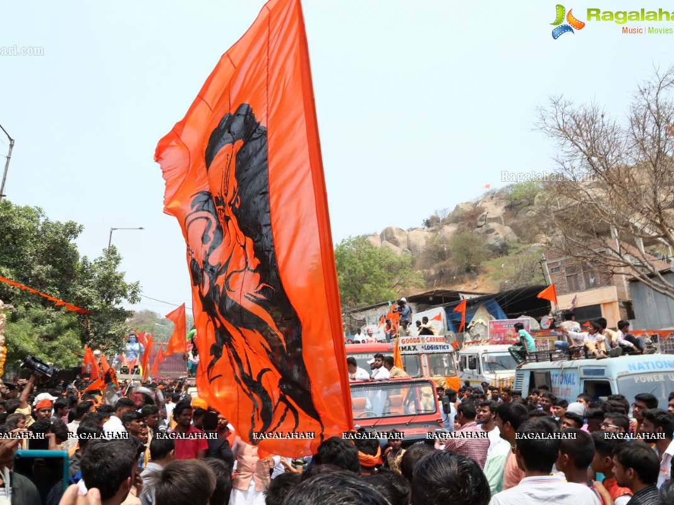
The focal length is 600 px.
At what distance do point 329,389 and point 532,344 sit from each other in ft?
35.3

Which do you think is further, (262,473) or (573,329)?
(573,329)

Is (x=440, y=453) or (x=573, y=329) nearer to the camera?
(x=440, y=453)

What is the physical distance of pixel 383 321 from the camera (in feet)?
90.1

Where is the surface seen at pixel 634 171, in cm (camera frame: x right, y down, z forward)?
(911, -249, 1858)

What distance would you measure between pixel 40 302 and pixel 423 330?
1334 centimetres

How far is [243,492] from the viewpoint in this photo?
4.98m

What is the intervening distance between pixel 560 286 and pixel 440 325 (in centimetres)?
853

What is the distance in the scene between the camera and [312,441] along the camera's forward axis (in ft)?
12.9

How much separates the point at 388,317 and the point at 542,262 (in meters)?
19.1

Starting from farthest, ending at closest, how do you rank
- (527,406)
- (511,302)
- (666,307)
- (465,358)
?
(511,302) > (666,307) > (465,358) > (527,406)

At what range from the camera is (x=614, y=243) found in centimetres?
3184

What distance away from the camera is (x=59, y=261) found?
72.6 ft

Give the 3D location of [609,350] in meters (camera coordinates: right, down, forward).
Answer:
(4.74, 1.71, 10.56)

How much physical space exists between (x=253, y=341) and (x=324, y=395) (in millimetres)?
769

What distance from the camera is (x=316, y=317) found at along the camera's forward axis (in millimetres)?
3994

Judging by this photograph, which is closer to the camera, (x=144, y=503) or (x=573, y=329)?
(x=144, y=503)

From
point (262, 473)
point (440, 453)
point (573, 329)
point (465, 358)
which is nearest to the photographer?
point (440, 453)

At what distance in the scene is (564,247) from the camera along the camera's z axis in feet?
71.8

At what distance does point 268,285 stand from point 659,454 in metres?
3.43

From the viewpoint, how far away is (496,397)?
12433 mm

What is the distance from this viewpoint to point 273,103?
15.0ft

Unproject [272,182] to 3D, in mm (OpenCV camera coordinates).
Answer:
(-473, -512, 4384)
